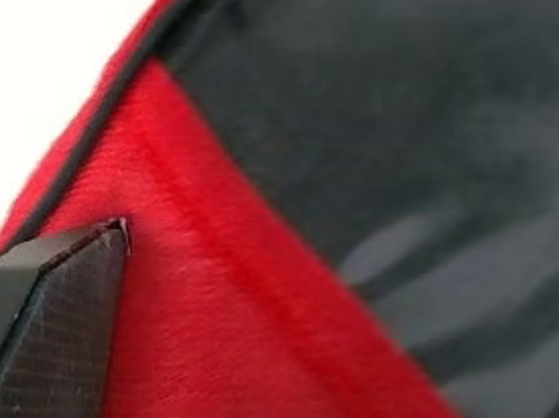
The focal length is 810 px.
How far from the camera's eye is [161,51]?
118mm

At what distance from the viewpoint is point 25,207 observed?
11.4 cm

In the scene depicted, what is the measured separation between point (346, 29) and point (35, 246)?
5.8 cm

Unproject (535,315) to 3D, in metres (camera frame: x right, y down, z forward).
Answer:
(0.034, 0.014, 0.104)

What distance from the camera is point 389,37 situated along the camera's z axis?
11.9 centimetres

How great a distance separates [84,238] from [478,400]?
0.053m

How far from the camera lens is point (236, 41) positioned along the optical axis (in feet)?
0.394

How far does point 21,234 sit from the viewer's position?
0.365ft

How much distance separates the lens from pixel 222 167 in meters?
0.111

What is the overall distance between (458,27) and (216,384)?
63 mm

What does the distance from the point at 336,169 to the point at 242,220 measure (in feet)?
0.050

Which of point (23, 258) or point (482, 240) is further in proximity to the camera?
point (482, 240)

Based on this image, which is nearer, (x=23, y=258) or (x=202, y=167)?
(x=23, y=258)

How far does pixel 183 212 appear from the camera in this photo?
0.362ft

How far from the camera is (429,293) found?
107 mm

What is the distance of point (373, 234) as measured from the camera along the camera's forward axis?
4.27 inches

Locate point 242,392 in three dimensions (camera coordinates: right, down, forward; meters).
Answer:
(-0.004, 0.023, 0.100)

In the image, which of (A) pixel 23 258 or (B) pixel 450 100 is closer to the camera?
(A) pixel 23 258

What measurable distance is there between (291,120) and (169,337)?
35mm

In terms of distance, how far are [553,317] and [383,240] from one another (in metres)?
0.024

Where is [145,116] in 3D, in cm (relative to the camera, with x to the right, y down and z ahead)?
(-1.9, -1.3, 11.5)
